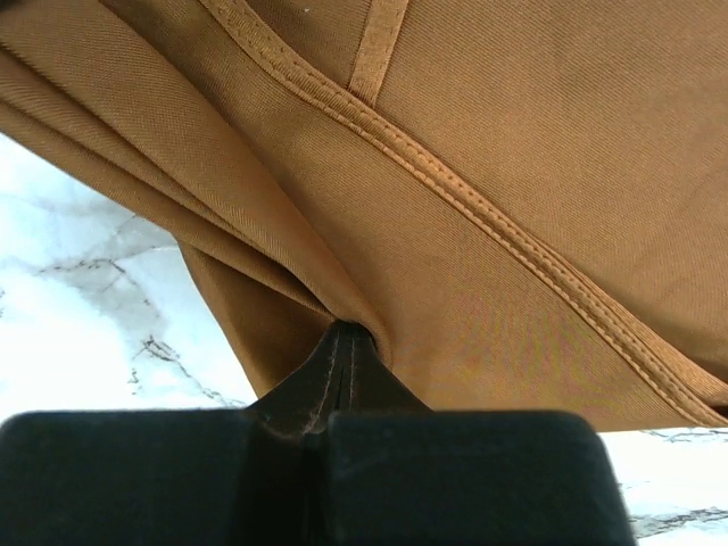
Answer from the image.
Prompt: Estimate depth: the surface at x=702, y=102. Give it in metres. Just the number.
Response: 0.114

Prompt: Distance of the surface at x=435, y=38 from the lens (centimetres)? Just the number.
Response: 11.1

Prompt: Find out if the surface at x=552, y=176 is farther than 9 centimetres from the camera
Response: Yes.

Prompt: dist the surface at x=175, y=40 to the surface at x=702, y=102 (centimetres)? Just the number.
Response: 13.7

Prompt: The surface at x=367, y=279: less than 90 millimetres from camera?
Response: No.

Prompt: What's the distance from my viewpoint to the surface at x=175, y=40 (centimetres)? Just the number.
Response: 11.4

